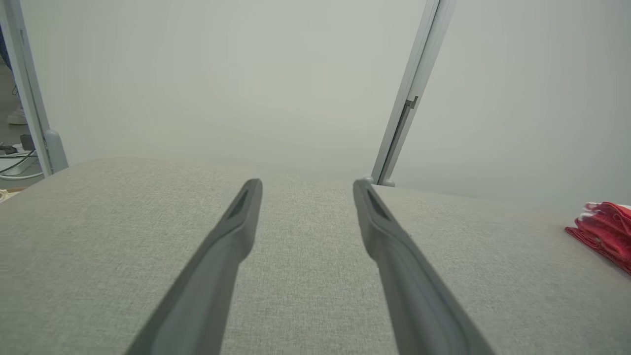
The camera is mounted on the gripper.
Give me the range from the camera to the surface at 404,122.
About 0.69 meters from the camera.
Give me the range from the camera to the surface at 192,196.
About 0.32 meters from the camera.
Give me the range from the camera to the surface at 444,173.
About 0.76 meters from the camera.
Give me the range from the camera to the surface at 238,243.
About 0.08 meters from the camera.
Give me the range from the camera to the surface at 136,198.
About 0.30 meters from the camera.
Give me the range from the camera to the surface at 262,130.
About 0.69 meters from the camera.
